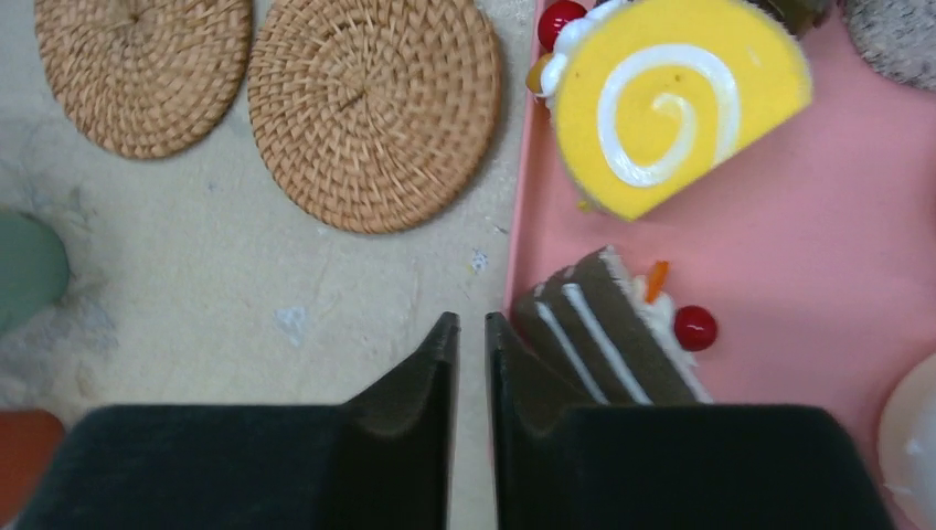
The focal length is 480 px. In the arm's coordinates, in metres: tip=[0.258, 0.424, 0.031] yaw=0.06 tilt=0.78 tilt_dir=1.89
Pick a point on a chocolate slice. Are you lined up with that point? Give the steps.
Chocolate slice: pixel (618, 331)
Going straight down, the gripper lands at: (490, 304)
Offset right in the image: about 0.044 m
Offset up in the image: about 0.001 m
Image right, in the arm's axes = (cos(yaw), sin(yaw)) = (cos(0.06), sin(0.06)) = (0.998, 0.060)
Image up, in the arm's axes = (-sin(yaw), cos(yaw)) = (-0.060, 0.998)
Move = offset right * image right + offset up * image up = 0.044 * (0.998, 0.060) + 0.001 * (-0.060, 0.998) = (0.044, 0.004) m
New position = tip + move = (0.258, 0.424) + (0.044, 0.004) = (0.302, 0.428) m
Distance to move = sqrt(0.044^2 + 0.004^2) = 0.044 m
Lined up (within 0.02 m)? 0.044 >= 0.02, so no
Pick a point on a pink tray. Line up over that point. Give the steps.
Pink tray: pixel (795, 276)
Going straight down, the gripper lands at: (490, 304)
Offset right in the image: about 0.098 m
Offset up in the image: about 0.014 m
Image right, in the arm's axes = (cos(yaw), sin(yaw)) = (cos(0.06), sin(0.06)) = (0.998, 0.060)
Image up, in the arm's axes = (-sin(yaw), cos(yaw)) = (-0.060, 0.998)
Move = offset right * image right + offset up * image up = 0.098 * (0.998, 0.060) + 0.014 * (-0.060, 0.998) = (0.097, 0.020) m
New position = tip + move = (0.258, 0.424) + (0.097, 0.020) = (0.355, 0.444) m
Distance to move = sqrt(0.097^2 + 0.020^2) = 0.099 m
Lined up before the move (within 0.02 m)? 0.099 >= 0.02, so no
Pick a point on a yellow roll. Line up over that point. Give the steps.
Yellow roll: pixel (673, 99)
Going straight down, the gripper lands at: (490, 304)
Offset right in the image: about 0.055 m
Offset up in the image: about 0.061 m
Image right, in the arm's axes = (cos(yaw), sin(yaw)) = (cos(0.06), sin(0.06)) = (0.998, 0.060)
Image up, in the arm's axes = (-sin(yaw), cos(yaw)) = (-0.060, 0.998)
Move = offset right * image right + offset up * image up = 0.055 * (0.998, 0.060) + 0.061 * (-0.060, 0.998) = (0.051, 0.064) m
New position = tip + move = (0.258, 0.424) + (0.051, 0.064) = (0.309, 0.488) m
Distance to move = sqrt(0.051^2 + 0.064^2) = 0.082 m
Lined up before the move (within 0.02 m)? 0.082 >= 0.02, so no
